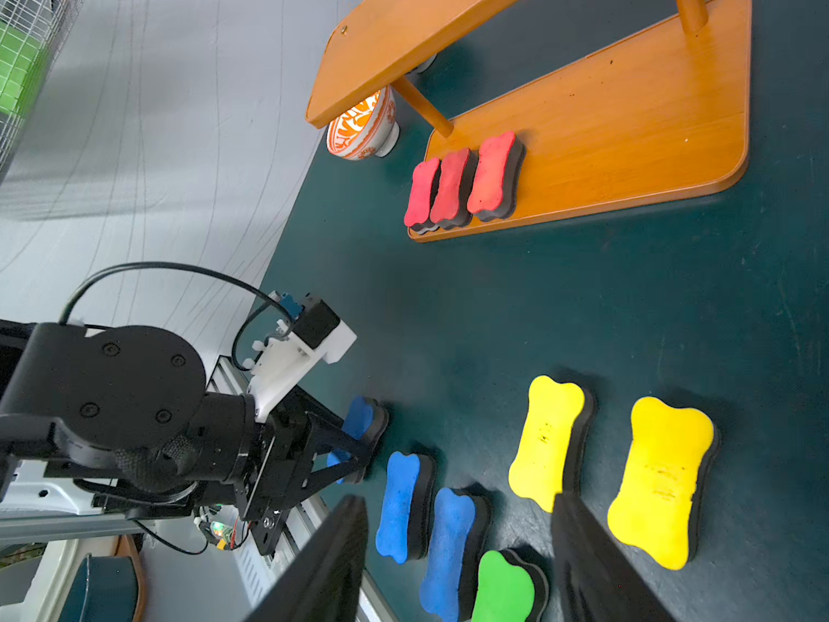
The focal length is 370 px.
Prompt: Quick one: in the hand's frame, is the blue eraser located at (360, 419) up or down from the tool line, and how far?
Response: 14.6 centimeters down

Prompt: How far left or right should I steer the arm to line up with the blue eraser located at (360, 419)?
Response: 8.4 centimeters to the left

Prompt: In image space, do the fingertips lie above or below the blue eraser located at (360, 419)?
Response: below

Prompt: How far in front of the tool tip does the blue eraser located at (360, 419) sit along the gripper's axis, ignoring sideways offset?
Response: 20.1 centimeters

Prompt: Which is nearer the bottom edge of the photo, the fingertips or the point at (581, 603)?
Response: the point at (581, 603)

